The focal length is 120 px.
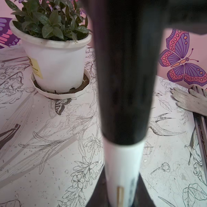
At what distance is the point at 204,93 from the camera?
0.487m

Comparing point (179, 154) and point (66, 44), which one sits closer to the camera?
point (66, 44)

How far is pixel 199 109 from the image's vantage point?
1.282 feet

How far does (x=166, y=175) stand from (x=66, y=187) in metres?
0.201

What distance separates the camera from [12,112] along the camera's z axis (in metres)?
0.293

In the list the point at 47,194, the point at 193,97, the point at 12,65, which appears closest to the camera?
the point at 47,194

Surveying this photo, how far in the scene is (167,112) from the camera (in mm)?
369

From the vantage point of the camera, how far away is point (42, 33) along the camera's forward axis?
213mm

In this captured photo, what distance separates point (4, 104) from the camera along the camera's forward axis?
30.6 cm

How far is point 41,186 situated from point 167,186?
236mm

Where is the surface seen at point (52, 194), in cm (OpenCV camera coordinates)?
(-8.0, 13.7, 20.5)

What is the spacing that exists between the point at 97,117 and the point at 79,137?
0.223ft

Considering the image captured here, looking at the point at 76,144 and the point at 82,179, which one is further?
the point at 76,144

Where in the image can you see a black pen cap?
(125, 89)

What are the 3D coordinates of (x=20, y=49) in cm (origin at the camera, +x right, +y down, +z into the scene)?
(-29.8, -18.5, 47.1)

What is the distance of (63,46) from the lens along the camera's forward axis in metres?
0.247

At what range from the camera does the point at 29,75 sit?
1.268ft

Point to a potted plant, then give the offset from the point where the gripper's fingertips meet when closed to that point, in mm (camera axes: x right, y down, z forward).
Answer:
(54, 59), offset (-118, -140, 178)

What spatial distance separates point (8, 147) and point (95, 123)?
16.9cm
